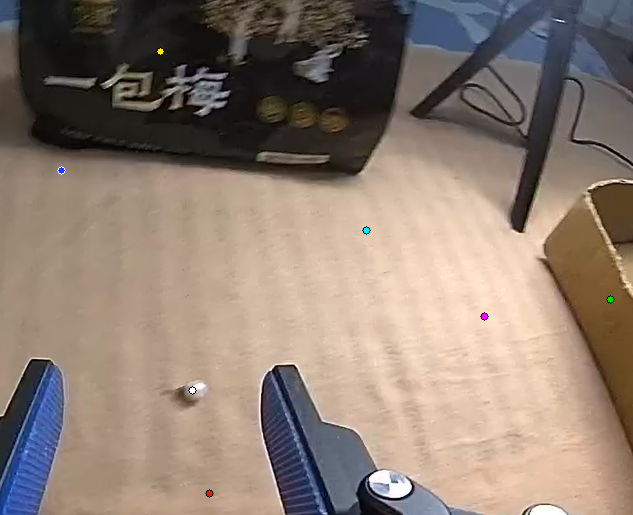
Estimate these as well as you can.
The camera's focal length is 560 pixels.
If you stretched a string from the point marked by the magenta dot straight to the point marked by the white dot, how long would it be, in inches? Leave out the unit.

7.3

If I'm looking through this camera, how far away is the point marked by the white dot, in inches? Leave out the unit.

9.9

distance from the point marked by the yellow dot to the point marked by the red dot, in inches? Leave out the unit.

9.5

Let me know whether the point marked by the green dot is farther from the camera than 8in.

yes

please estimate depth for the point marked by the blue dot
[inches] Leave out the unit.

12.4

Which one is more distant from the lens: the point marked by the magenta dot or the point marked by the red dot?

point marked by the magenta dot

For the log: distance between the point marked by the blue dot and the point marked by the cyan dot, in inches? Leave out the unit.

7.7

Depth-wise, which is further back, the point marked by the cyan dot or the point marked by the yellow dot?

point marked by the cyan dot

